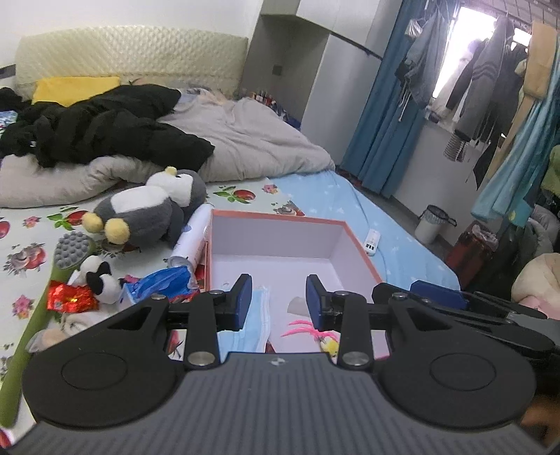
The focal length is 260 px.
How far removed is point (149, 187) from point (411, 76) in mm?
1439

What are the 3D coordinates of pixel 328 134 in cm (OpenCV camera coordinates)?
(44.8, -78.8, 228.0)

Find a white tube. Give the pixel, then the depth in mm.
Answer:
(191, 243), 509 mm

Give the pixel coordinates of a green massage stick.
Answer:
(36, 325)

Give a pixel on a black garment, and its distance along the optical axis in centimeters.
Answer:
(98,133), 58.5 centimeters

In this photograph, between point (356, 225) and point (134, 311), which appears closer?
point (134, 311)

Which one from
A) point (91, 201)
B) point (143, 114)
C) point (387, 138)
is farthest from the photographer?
point (387, 138)

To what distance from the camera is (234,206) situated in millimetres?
738

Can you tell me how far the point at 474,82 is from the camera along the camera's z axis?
0.808 meters

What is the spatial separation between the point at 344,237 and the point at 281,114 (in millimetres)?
1694

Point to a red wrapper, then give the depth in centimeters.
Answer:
(70, 298), 34.3 centimeters

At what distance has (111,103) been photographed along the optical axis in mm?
692

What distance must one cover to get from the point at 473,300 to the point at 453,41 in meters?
2.187

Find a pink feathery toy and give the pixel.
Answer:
[308, 331]

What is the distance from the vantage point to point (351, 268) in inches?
21.64

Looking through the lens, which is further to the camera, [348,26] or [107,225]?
[348,26]

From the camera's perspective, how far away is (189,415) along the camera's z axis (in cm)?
3.9

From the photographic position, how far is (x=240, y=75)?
1886 mm

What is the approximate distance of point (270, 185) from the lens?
891 millimetres

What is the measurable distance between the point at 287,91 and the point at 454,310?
2.282m

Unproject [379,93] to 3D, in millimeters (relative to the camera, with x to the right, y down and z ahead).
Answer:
(955, -1207, 2164)

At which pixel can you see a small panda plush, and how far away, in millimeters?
[100,282], 351 millimeters

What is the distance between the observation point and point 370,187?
242.2cm
